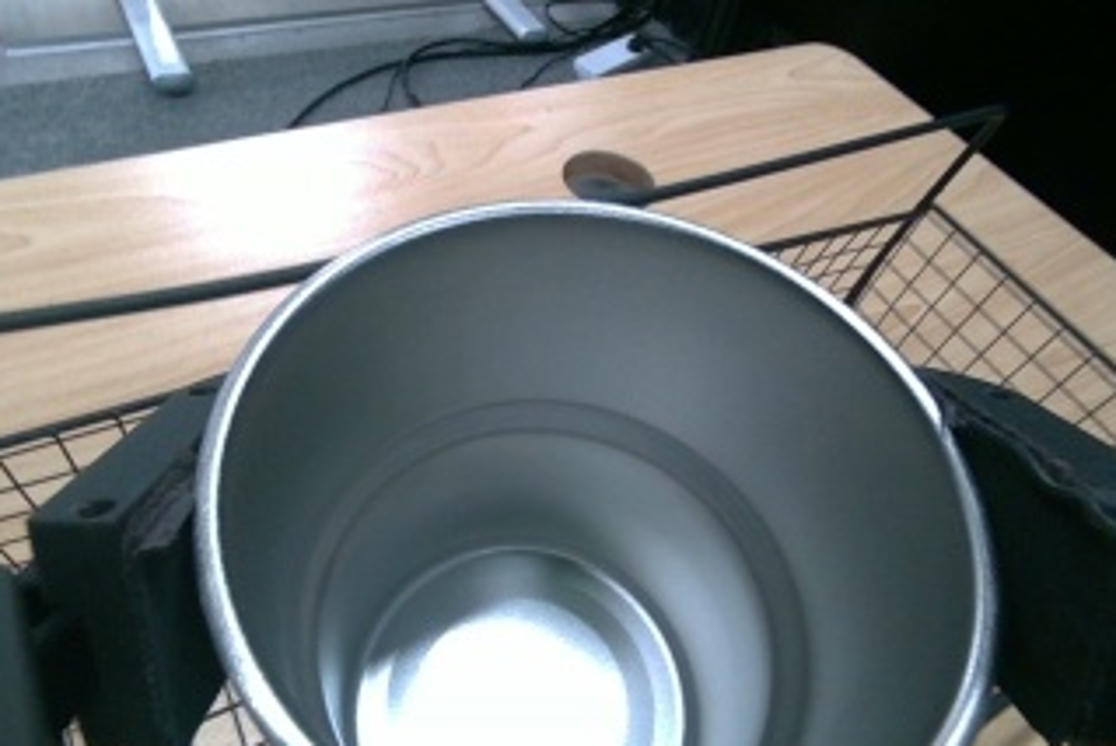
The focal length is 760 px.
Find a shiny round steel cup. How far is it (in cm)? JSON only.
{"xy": [599, 600], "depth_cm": 12.6}
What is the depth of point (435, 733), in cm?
10.5
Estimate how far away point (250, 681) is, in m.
0.054
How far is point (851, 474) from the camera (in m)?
0.087
